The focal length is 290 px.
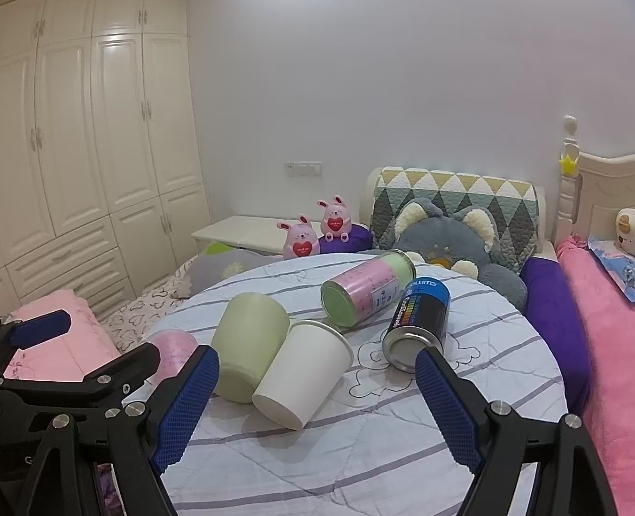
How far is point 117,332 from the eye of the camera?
1.076m

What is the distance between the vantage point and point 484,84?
848mm

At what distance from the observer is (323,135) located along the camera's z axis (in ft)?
4.444

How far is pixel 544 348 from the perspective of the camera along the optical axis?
10.61 inches

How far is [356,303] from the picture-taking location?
0.340 metres

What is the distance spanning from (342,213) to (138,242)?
1426 mm

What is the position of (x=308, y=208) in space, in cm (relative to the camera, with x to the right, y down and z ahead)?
(-4.8, -27.5, 158.5)

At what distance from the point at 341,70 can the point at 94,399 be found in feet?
4.714

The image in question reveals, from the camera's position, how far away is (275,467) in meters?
0.191

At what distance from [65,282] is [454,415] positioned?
1953mm

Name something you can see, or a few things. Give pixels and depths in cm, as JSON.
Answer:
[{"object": "green cup", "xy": [248, 344], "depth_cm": 26.2}]

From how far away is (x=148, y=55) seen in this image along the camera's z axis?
1.361m

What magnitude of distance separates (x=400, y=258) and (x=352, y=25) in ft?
4.083

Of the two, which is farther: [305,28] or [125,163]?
[125,163]

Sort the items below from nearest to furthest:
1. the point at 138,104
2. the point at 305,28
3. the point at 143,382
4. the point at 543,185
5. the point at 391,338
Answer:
1. the point at 143,382
2. the point at 391,338
3. the point at 543,185
4. the point at 305,28
5. the point at 138,104

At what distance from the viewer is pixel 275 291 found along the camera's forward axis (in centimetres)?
46.7

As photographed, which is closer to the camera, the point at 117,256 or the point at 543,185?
the point at 543,185

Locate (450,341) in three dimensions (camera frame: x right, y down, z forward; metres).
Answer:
(0.162, 0.099, 0.314)
